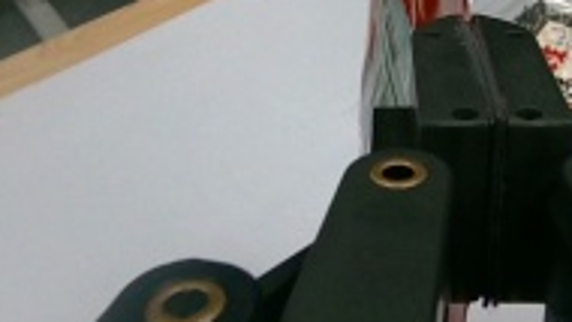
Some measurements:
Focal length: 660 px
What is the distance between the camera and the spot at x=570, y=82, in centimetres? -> About 38.8cm.
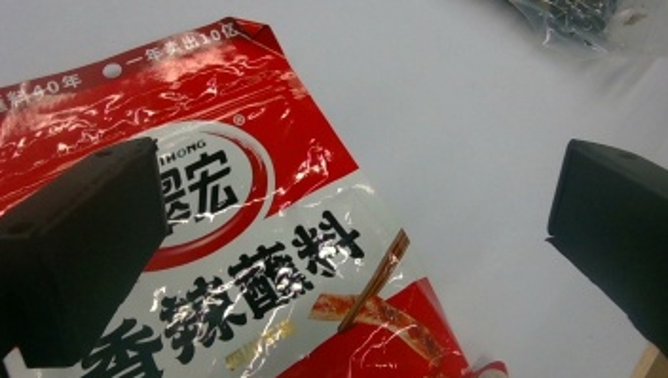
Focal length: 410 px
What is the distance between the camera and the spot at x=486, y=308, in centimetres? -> About 17.9cm.
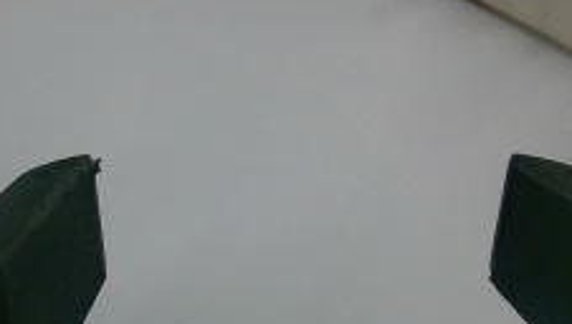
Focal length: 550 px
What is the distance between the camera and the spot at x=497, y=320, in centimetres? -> About 22.4cm.
